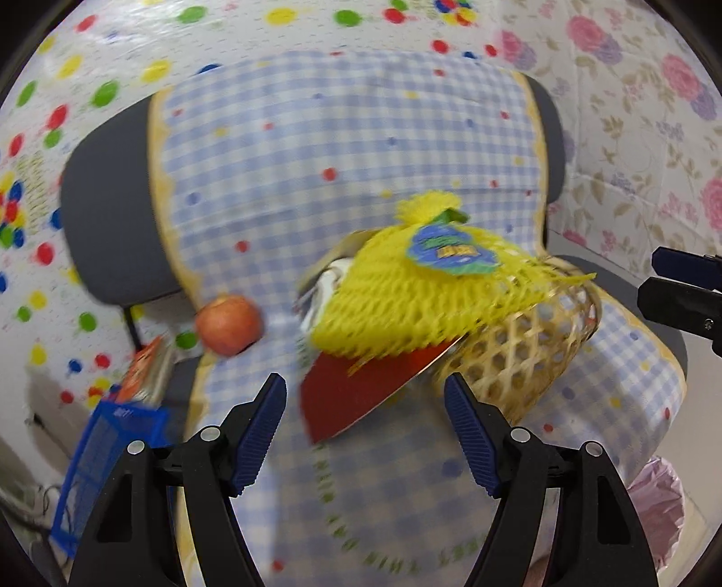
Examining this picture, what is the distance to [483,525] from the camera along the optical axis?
5.00 inches

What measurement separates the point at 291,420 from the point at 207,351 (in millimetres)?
176

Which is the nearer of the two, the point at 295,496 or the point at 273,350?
the point at 295,496

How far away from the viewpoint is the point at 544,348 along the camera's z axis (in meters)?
0.152

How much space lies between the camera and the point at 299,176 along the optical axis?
27.6 centimetres

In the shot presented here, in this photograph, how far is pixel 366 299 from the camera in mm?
195

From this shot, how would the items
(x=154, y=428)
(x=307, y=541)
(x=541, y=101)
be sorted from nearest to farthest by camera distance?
(x=307, y=541) → (x=154, y=428) → (x=541, y=101)

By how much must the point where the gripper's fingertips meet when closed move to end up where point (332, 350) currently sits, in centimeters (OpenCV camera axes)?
(-2.3, -0.2, 8.0)

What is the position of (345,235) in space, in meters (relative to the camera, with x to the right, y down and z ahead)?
(-0.022, -0.086, 0.326)

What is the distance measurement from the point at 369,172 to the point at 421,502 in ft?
1.071

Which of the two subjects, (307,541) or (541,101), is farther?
(541,101)

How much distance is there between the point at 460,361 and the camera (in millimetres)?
172

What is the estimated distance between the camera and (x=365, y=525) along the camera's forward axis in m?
0.145

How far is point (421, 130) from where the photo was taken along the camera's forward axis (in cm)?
30.0

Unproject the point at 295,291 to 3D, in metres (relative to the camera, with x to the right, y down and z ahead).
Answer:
(-0.086, -0.020, 0.346)

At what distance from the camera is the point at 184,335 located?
470mm

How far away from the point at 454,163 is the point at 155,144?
38.7 centimetres

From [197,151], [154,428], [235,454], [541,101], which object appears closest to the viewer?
[235,454]

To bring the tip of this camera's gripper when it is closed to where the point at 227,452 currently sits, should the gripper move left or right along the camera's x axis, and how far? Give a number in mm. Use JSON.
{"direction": "left", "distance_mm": 39}

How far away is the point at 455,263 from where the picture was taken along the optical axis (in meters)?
0.160

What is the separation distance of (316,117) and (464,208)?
238 mm

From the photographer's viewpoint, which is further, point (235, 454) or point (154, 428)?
point (154, 428)

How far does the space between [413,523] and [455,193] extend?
380 mm

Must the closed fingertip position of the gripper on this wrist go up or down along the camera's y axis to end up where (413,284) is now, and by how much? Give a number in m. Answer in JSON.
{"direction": "up", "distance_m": 0.050}

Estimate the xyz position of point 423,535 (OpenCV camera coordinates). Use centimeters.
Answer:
(3.9, 14.7, 13.2)

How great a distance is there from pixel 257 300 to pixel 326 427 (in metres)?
0.204

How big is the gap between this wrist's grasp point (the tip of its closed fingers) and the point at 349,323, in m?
0.070
